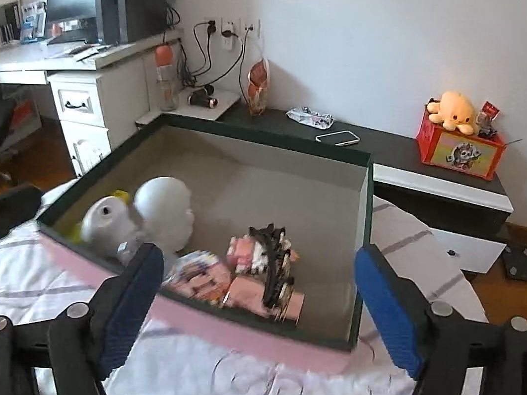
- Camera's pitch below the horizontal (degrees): 41 degrees
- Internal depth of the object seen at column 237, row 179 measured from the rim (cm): 5.0 cm
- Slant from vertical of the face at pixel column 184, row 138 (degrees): 13 degrees
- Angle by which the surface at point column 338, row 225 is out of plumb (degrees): 89 degrees
